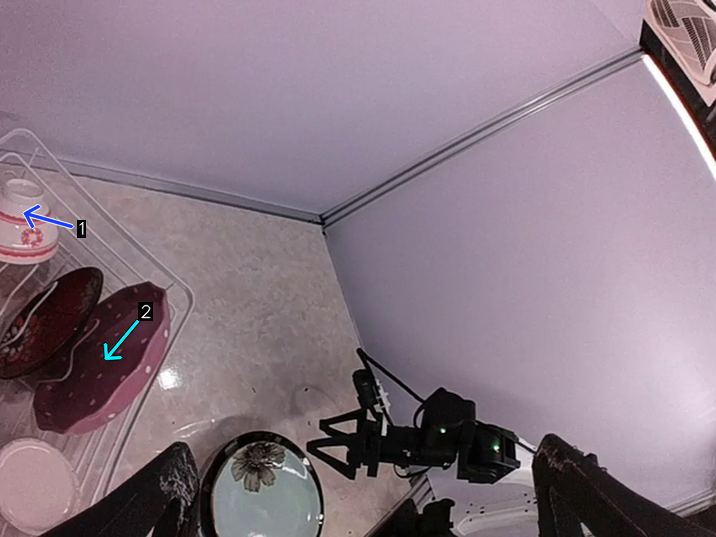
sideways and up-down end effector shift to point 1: Left: 336 mm; up: 8 mm
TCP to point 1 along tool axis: 229 mm
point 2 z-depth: 334 mm
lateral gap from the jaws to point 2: Left: 253 mm
